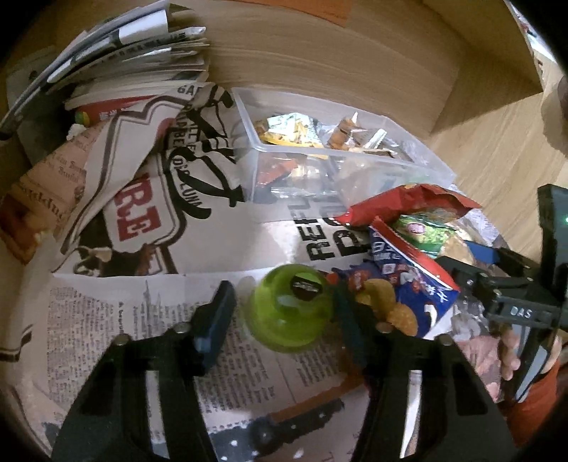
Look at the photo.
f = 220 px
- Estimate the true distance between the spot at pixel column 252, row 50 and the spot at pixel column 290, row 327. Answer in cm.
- 33.9 cm
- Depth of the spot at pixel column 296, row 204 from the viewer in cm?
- 17.6 cm
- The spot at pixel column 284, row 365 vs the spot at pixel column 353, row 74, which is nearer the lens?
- the spot at pixel column 284, row 365
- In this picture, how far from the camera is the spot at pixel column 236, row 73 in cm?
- 25.9 cm
